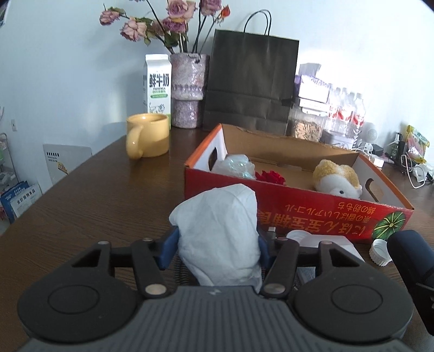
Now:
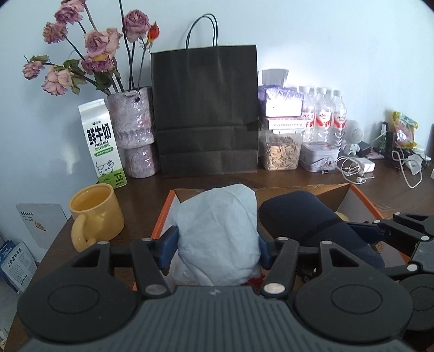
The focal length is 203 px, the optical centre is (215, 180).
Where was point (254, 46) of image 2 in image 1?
[297, 41]
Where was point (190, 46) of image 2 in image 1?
[246, 31]
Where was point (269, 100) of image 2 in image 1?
[303, 83]
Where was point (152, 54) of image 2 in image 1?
[216, 30]
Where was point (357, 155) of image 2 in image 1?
[370, 153]
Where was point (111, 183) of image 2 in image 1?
hidden
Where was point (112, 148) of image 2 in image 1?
[166, 95]
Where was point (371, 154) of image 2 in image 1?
[382, 157]
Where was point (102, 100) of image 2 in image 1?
[166, 56]
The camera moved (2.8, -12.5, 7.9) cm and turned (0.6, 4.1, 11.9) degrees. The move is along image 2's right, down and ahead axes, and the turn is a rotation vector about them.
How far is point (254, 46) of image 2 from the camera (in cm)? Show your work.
Match in image 1: (297, 41)
Lens distortion: too large to triangulate
Estimated depth ~ 37.7 cm
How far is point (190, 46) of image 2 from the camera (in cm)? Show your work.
Match in image 1: (246, 31)
Lens distortion: too large to triangulate
Estimated depth ~ 46.5 cm
